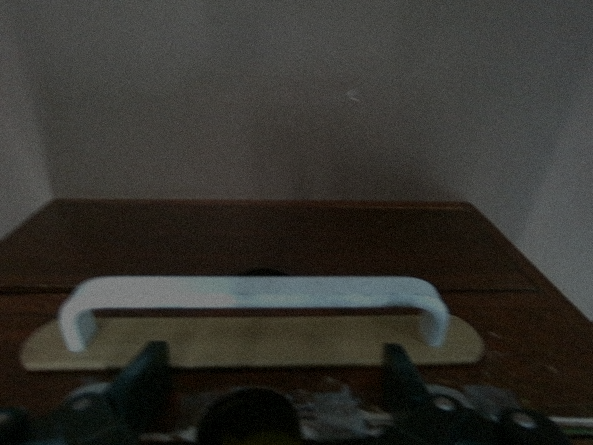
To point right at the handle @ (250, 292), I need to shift 1 cm left and 4 cm up.
